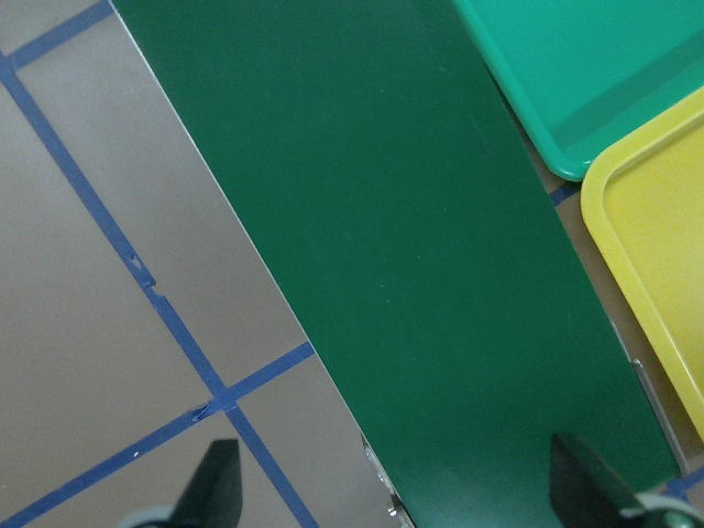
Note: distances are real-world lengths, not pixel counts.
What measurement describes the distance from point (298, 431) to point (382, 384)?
10.2cm

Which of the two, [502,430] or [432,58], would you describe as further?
[502,430]

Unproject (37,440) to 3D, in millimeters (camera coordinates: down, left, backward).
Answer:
(115, 207, -332)

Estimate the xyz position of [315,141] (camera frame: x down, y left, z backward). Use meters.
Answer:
(-0.062, 0.020, -0.257)

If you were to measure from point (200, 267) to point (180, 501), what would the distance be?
0.229m

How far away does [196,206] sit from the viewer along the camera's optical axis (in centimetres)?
32.4

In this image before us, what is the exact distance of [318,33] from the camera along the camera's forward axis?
0.825 ft

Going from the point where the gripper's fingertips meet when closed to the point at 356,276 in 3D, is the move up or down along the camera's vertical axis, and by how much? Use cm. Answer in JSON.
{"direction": "up", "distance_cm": 5.1}

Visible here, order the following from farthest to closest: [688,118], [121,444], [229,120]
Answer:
[121,444] → [688,118] → [229,120]

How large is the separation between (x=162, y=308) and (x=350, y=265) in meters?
0.141

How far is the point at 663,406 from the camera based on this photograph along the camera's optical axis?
0.365 meters

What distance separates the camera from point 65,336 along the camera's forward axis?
0.327 m

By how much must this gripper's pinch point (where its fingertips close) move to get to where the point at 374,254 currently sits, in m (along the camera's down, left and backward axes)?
(-0.063, 0.001, -0.105)

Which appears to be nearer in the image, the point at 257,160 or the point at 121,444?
the point at 257,160

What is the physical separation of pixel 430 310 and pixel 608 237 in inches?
5.29

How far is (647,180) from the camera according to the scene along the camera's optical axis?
0.347 metres

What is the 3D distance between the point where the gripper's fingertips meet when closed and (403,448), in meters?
0.125

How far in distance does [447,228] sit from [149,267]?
0.190 m

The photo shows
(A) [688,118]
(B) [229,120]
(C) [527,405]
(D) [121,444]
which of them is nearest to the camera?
(B) [229,120]

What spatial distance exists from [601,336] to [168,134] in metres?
0.281

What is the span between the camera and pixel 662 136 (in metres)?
0.315

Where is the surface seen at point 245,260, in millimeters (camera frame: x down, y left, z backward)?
(-3, 70, -329)

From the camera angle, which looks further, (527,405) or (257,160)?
(527,405)

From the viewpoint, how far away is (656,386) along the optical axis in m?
0.362

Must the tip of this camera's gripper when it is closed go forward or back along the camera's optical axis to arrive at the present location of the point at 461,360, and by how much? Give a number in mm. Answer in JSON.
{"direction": "forward", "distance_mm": 115}

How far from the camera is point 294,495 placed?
0.350 meters

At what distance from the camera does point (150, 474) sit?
1.118 ft
